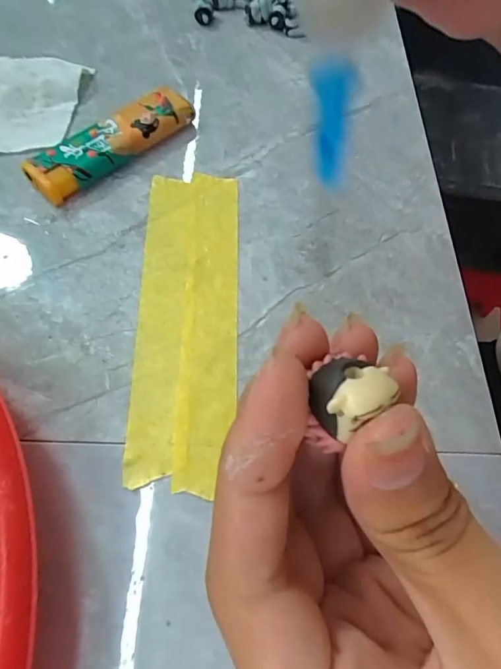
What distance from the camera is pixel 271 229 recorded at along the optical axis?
0.189m

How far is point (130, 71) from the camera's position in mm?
234

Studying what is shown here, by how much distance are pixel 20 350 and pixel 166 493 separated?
2.81 inches

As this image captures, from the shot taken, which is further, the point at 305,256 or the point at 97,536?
the point at 305,256

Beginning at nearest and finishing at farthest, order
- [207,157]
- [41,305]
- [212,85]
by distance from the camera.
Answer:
[41,305] < [207,157] < [212,85]

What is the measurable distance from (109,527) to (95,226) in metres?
0.114

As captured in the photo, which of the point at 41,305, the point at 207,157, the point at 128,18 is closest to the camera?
the point at 41,305

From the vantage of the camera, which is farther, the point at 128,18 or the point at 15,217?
the point at 128,18

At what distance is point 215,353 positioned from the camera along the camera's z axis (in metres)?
0.160

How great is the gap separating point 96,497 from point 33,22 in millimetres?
250

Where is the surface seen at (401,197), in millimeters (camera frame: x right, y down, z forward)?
(63, -57, 191)

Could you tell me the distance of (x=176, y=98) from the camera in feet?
0.679

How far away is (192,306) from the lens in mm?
169

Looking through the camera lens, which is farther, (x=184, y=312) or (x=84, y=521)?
(x=184, y=312)

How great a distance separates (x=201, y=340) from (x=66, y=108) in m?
0.137

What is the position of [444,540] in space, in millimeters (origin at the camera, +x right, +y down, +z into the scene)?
(34, 36, 81)

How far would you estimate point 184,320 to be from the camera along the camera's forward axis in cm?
16.6

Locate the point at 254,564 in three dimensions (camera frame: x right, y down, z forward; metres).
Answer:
(0.001, 0.040, 0.080)

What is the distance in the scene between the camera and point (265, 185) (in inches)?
7.90

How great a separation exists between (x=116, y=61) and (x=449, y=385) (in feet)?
0.740

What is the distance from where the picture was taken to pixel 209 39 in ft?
0.816

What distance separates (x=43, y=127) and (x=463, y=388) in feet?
0.688

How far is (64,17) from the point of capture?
0.249 meters
